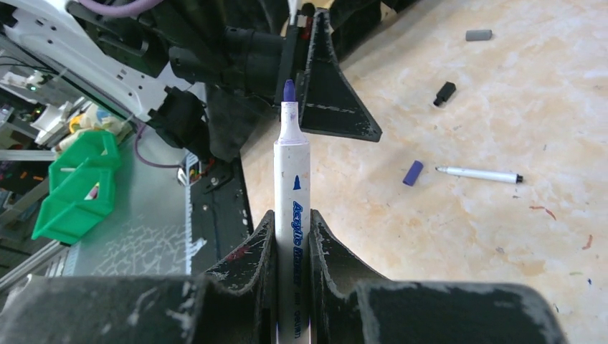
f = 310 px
Operator: how far apart the white marker pen near (292, 180) and the spot at (169, 36)
A. 0.299 m
B. 0.212 m
Robot: B
Operator: how far apart the spot at (419, 239) and the black cap near (445, 93)
A. 0.193 m
B. 0.127 m
Robot: A
Operator: how far apart the spot at (437, 121) and the spot at (137, 124)
A. 0.387 m
B. 0.783 m
Robot: B
